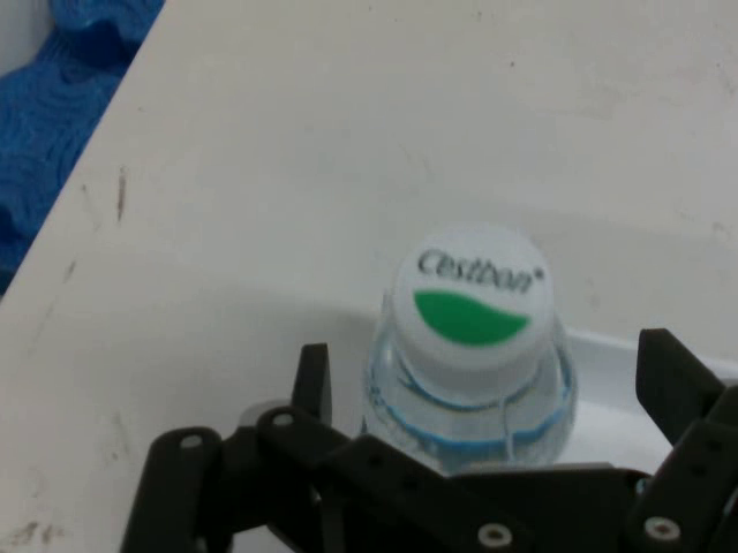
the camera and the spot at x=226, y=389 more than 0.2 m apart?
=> Yep
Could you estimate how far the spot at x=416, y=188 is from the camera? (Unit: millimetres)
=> 360
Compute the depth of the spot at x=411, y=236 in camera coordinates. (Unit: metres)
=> 0.35
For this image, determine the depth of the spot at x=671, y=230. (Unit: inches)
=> 13
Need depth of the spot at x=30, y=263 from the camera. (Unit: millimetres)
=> 358
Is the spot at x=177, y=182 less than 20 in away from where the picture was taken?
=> Yep
